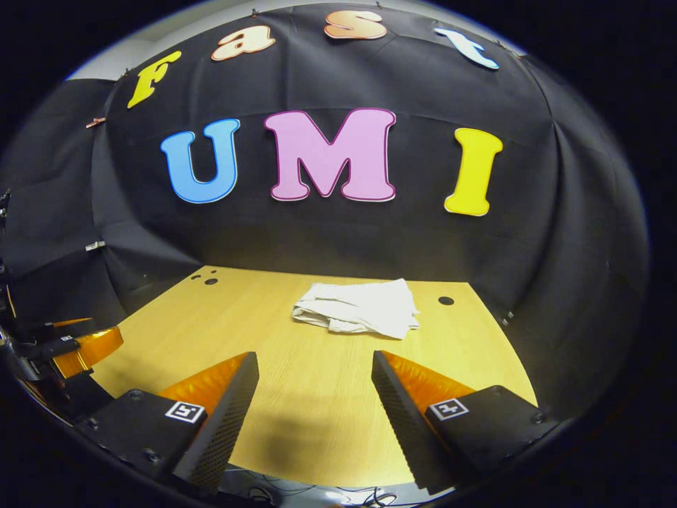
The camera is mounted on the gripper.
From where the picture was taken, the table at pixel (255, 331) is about 53 cm away.
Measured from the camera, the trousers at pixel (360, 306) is 58 cm away.
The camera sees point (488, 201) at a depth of 58 cm.
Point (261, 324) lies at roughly 56 cm from the camera.
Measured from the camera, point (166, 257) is 81 cm away.
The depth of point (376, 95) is 46 cm.
